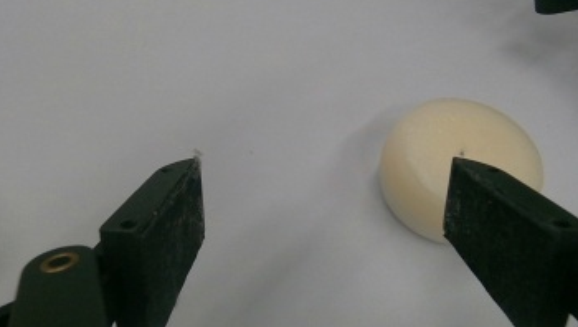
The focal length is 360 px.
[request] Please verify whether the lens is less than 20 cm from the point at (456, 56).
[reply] no
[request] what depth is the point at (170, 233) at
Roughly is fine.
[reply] Its depth is about 8 cm.
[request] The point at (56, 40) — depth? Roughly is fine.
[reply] About 23 cm.
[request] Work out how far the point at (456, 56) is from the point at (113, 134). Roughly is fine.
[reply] roughly 22 cm
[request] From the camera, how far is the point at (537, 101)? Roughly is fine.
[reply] I'd estimate 22 cm.
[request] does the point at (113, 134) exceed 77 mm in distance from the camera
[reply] yes
